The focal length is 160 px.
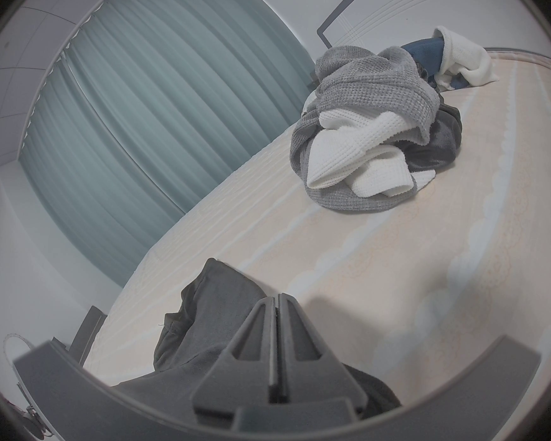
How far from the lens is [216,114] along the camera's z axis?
1.079m

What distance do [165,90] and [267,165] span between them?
1.224 m

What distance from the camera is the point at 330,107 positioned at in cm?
11.9

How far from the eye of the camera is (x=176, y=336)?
0.150m

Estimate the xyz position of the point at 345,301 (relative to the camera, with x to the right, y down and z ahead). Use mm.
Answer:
(47, 54, 99)

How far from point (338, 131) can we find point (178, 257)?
47.0 centimetres

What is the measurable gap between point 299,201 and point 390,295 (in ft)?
0.540

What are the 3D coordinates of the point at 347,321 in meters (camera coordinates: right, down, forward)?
(0.045, 0.063, 0.089)

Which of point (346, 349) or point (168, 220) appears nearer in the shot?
point (346, 349)

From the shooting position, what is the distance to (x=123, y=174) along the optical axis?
3.581ft

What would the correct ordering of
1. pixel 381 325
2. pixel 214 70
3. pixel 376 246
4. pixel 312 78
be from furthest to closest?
1. pixel 312 78
2. pixel 214 70
3. pixel 376 246
4. pixel 381 325

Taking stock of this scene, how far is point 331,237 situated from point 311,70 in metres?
1.591

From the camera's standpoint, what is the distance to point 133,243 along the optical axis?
4.601 ft

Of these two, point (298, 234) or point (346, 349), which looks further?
point (298, 234)

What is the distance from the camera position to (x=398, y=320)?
0.231 ft

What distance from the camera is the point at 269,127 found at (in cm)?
120.8

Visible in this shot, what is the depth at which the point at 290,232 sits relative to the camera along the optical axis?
19.0 centimetres

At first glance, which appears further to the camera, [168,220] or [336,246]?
[168,220]

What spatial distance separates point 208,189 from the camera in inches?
52.14

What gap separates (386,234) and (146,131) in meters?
1.605

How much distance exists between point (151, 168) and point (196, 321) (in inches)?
58.28

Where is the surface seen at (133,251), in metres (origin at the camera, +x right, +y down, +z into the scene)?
(-1.567, 0.360, 1.449)

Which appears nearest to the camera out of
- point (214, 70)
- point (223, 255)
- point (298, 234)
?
point (298, 234)
